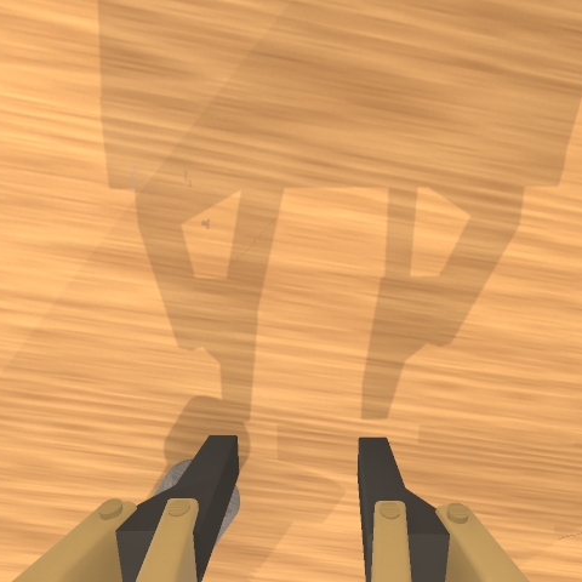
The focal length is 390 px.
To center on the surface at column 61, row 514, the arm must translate left.
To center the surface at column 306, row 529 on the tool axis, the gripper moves 0.1 centimeters right and 3.9 centimeters down.
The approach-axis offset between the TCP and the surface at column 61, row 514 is 1.0 centimeters.
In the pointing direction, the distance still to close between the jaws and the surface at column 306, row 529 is 1.2 centimeters.
